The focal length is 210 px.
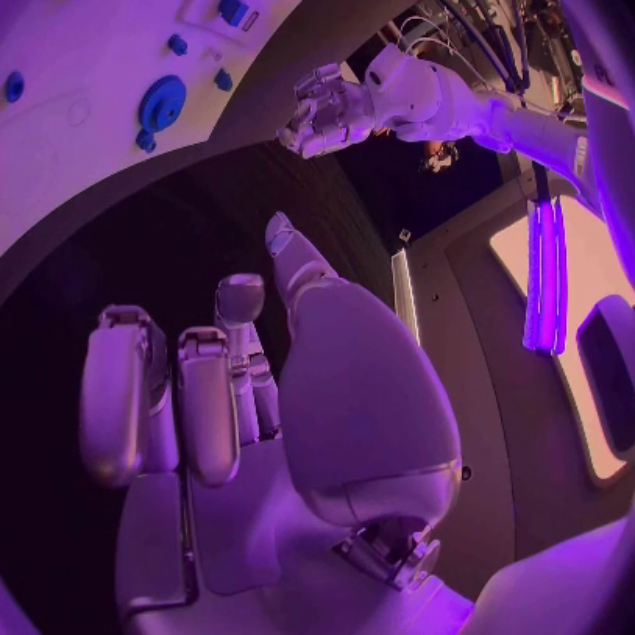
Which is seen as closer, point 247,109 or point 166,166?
point 166,166

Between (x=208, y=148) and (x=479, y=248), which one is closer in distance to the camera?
(x=208, y=148)

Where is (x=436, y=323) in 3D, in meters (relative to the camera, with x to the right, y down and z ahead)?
(1.098, 0.047, 1.789)

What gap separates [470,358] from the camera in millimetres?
1393

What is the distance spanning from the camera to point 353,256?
173.1 centimetres

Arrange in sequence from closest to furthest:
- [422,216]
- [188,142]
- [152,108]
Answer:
[152,108], [188,142], [422,216]

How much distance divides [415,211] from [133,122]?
2979 millimetres

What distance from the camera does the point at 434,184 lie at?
2.30m

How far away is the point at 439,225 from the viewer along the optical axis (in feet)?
8.28

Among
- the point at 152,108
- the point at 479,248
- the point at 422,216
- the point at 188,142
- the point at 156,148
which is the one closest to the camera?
the point at 152,108

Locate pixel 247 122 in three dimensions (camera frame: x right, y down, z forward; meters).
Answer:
(-0.151, -0.359, 0.383)

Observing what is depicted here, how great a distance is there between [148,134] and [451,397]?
178.8 cm

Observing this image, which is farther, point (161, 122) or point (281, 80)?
point (281, 80)

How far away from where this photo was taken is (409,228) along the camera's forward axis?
264.4 cm

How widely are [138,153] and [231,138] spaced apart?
0.891ft

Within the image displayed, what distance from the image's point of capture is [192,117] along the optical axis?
0.708 ft

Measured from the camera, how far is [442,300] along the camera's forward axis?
188.1 cm

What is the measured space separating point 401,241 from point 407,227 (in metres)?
0.18

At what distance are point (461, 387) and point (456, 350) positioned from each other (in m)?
0.28

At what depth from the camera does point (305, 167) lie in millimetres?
1510

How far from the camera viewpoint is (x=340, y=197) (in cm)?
198.2

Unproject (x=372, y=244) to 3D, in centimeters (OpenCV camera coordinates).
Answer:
(62.9, -66.4, 231.0)

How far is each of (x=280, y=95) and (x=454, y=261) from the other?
2.27 metres
